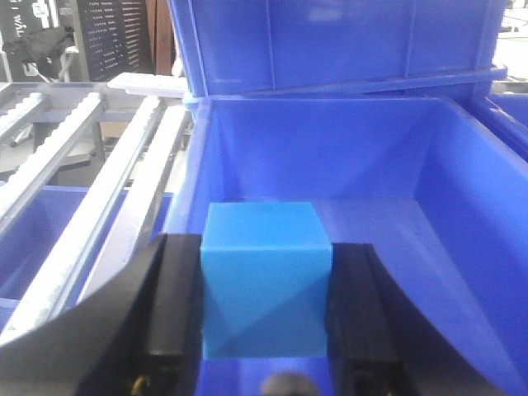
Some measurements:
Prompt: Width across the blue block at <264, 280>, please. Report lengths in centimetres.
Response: 3.2cm

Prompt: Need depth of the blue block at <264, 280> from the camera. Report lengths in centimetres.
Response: Depth: 10.8cm.

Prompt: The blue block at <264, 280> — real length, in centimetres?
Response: 4.6cm or so.

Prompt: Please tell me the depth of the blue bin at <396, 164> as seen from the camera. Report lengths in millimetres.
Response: Its depth is about 619mm.

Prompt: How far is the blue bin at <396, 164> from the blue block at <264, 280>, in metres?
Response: Roughly 0.556m in a straight line.

